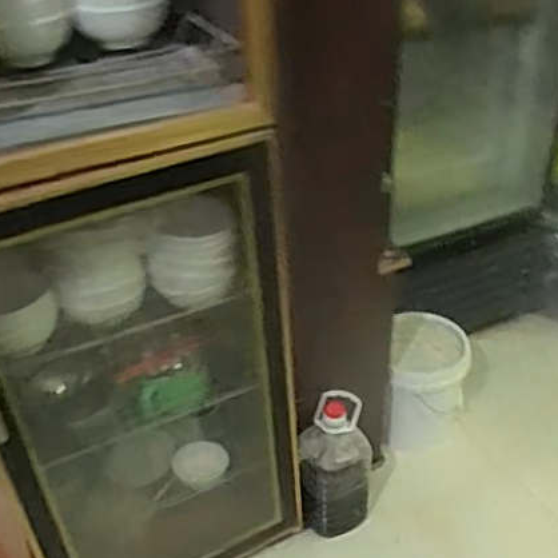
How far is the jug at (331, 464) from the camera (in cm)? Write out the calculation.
Edge pixels: (333, 390), (333, 538)
Actual size ≈ 33.5 cm
Size in pixels = 538 − 390 = 148 px
Focal length ≈ 760 px
Depth = focal length × actual size ÷ size in pixels = 760 × 33.5 ÷ 148 = 172.0 cm
